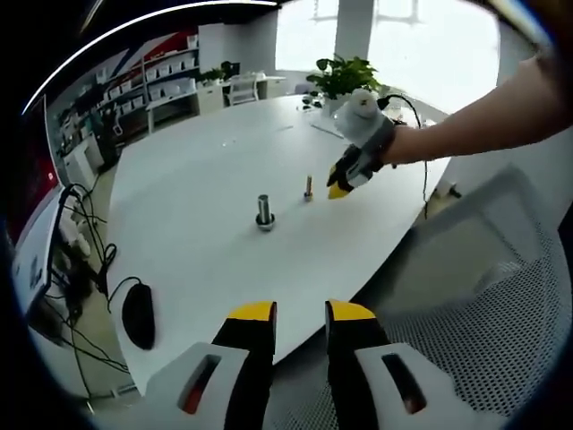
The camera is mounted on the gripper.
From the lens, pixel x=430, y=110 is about 168.8 centimetres away.
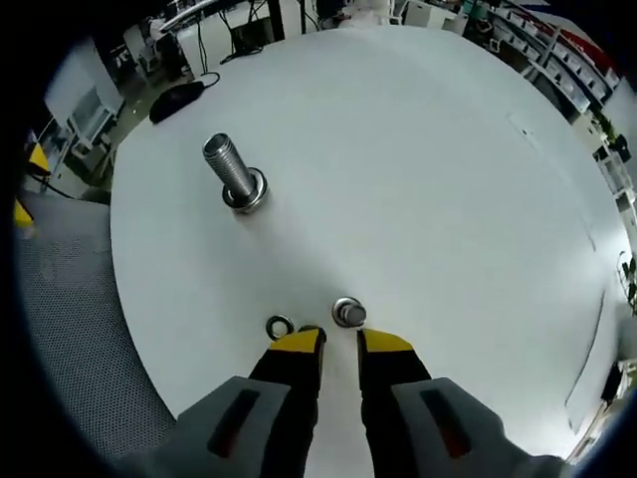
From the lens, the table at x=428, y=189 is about 16.9 centimetres away.
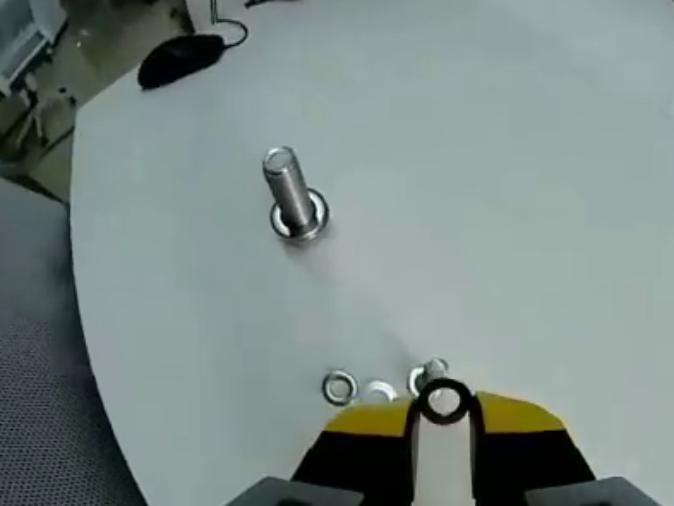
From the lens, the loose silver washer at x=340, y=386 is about 19.0 centimetres away.
